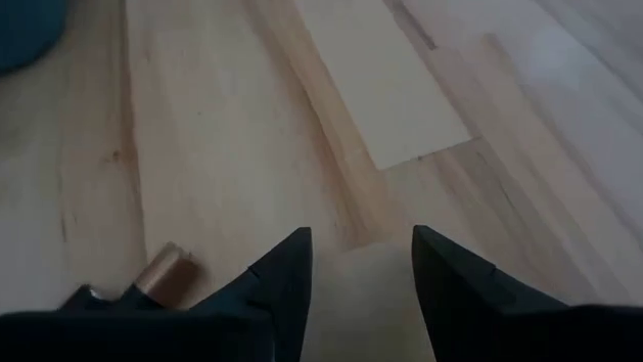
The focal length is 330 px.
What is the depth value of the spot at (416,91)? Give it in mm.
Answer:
148 mm or so.
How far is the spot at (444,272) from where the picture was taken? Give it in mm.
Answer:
The camera is 78 mm from the spot at (444,272).
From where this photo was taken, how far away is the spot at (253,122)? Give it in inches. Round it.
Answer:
About 6 in.
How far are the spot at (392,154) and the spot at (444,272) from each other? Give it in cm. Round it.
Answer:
They're about 6 cm apart.
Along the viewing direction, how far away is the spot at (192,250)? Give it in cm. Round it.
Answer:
The camera is 12 cm from the spot at (192,250).
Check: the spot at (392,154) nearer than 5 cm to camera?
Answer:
No.
